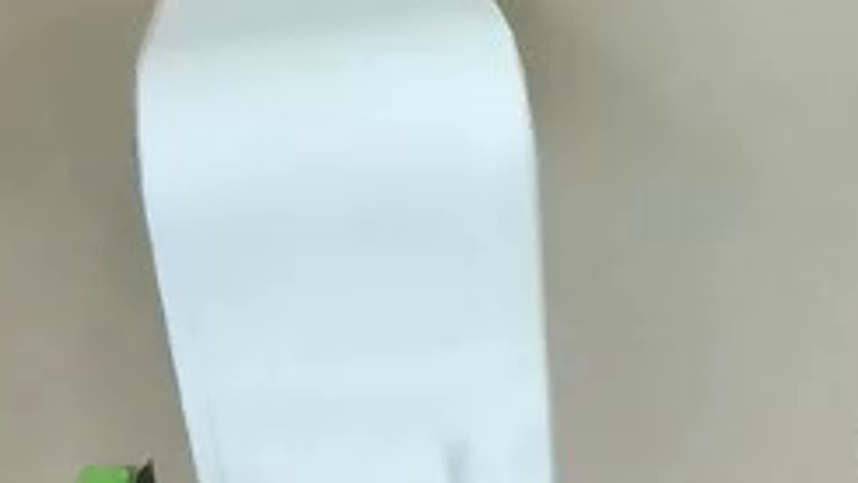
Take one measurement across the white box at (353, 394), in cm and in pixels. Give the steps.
Actual size: about 4.7 cm
Opposite edges: (187, 418), (548, 367)
Size in pixels = sqrt((548 - 187)^2 + (418 - 367)^2) = 365 px
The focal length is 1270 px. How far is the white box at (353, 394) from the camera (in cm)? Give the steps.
Depth = focal length * actual size / size in pixels = 1270 * 4.7 / 365 = 16.4 cm
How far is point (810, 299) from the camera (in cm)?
24.6
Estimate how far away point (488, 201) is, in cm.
15.2
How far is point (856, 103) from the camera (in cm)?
23.4
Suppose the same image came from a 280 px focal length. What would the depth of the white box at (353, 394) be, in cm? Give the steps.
Depth = focal length * actual size / size in pixels = 280 * 4.7 / 365 = 3.6 cm
